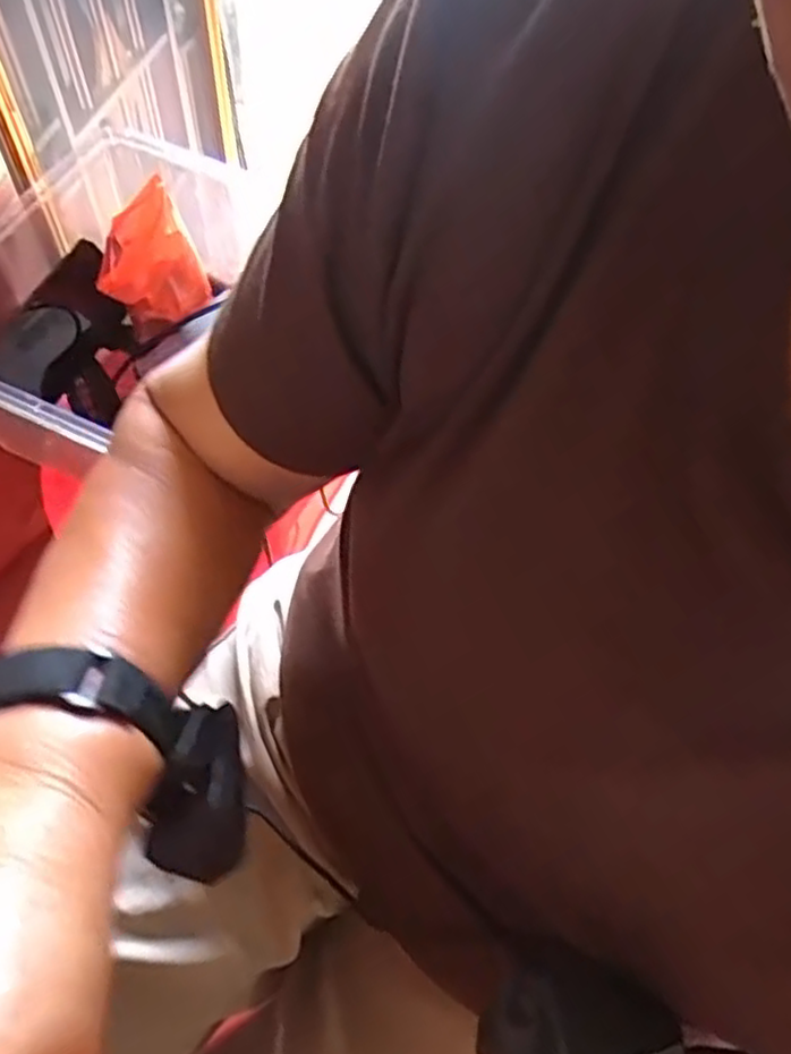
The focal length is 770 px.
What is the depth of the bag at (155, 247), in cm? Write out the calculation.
Opposite edges: (119, 212), (175, 325)
True span ≈ 11.6 cm
Apparent span = √((175 - 119)² + (325 - 212)²) = 126 px
Depth = focal length × true span / apparent span = 770 × 11.6 / 126 = 70.9 cm
